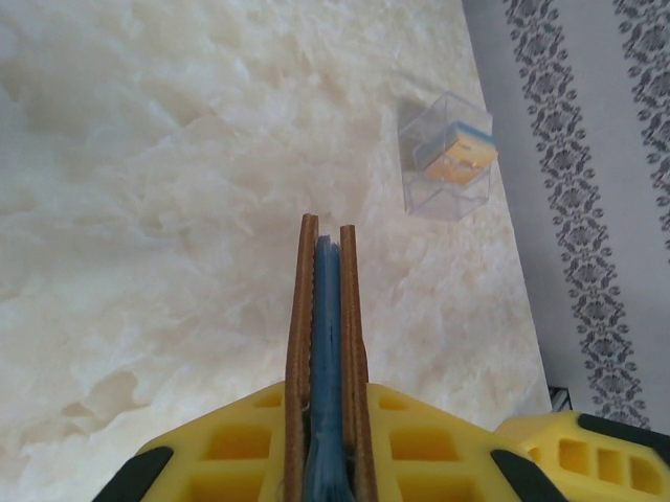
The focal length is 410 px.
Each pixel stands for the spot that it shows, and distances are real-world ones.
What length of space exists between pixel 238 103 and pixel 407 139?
22.1 centimetres

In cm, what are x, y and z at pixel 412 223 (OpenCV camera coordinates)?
(9.4, -3.5, 45.6)

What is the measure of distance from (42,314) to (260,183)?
171 mm

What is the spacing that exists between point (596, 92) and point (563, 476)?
0.614 metres

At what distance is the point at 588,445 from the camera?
142 mm

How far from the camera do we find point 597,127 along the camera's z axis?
58.5 cm

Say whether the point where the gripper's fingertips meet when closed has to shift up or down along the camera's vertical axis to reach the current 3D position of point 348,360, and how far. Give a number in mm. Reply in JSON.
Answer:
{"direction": "up", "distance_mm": 17}

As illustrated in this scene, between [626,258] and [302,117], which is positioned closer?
[302,117]

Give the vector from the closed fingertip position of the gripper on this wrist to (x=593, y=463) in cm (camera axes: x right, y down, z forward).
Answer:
(9.1, 3.8, 4.7)

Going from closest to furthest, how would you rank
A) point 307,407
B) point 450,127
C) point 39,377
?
point 307,407, point 39,377, point 450,127

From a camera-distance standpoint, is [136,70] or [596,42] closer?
[136,70]

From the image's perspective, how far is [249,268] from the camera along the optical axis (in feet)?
1.012

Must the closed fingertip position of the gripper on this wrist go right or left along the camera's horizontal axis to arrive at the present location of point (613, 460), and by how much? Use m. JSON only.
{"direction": "right", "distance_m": 0.098}

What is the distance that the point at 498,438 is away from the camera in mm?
66

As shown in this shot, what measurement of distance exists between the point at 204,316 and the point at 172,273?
0.036 metres

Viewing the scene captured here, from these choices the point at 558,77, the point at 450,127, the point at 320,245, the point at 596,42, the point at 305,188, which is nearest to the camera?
the point at 320,245

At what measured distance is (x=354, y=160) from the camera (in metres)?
0.405

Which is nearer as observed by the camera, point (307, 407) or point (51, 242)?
point (307, 407)

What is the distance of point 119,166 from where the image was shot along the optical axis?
0.255 m

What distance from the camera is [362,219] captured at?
0.402 metres

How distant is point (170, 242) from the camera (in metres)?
0.270

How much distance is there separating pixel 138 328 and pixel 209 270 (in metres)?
0.061

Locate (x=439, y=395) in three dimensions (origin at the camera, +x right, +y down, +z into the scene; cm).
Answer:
(12.1, 15.4, 44.6)

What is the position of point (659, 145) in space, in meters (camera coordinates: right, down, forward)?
(0.439, -0.144, 0.540)

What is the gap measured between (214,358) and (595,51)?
25.29 inches

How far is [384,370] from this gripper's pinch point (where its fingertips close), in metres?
0.313

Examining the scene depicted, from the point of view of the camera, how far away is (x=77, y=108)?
0.799 feet
